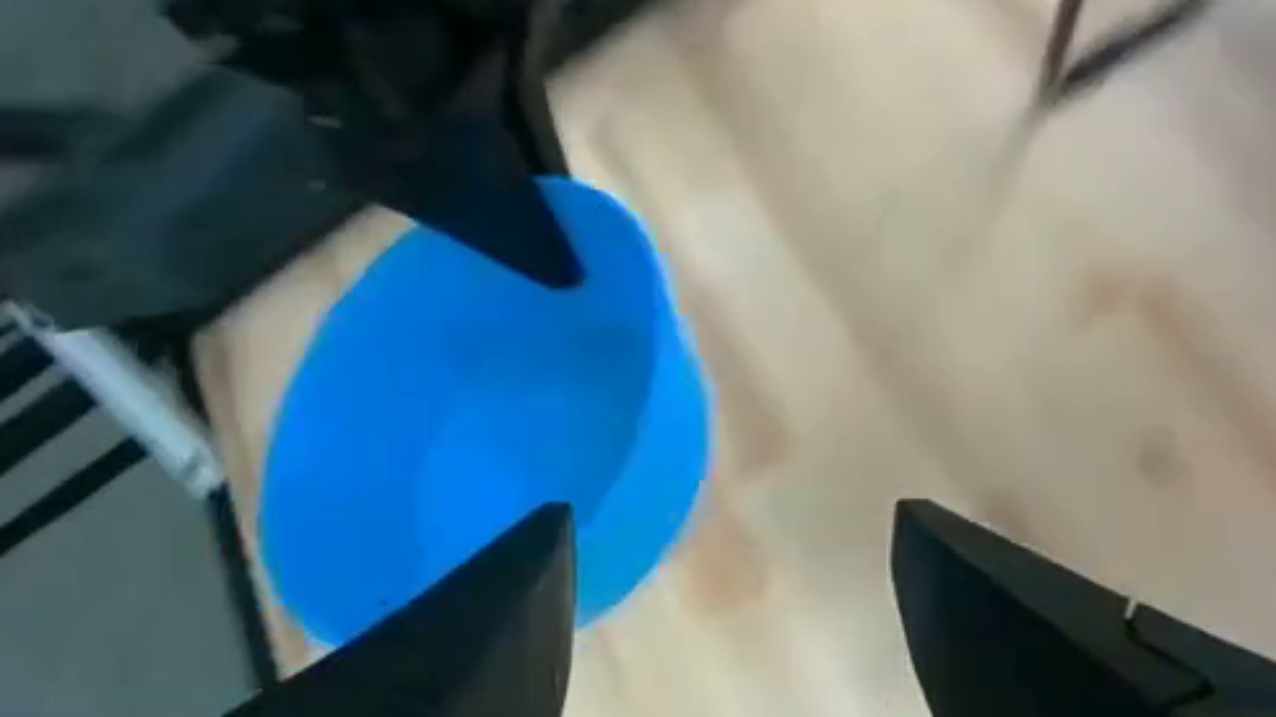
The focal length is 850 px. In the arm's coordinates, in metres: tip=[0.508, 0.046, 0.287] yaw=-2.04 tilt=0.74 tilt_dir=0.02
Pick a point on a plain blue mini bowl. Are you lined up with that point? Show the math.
Plain blue mini bowl: pixel (497, 393)
Spot straight below the gripper: (965, 615)
Offset right in the picture ≈ -0.106 m
Offset up in the picture ≈ 0.058 m
Picture right, in the arm's axes = (cos(yaw), sin(yaw)) = (cos(-2.04), sin(-2.04)) = (-0.452, -0.892)
Picture up, in the arm's axes = (-sin(yaw), cos(yaw)) = (0.892, -0.452)
Move = offset right × picture right + offset up × picture up = -0.106 × (-0.452, -0.892) + 0.058 × (0.892, -0.452) = (0.100, 0.068) m
Target = tip + move = (0.508, 0.046) + (0.100, 0.068) = (0.608, 0.114) m
Distance to move = √(0.100² + 0.068²) = 0.121 m
Lined up (within 0.02 m)? 0.121 ≥ 0.02, so no
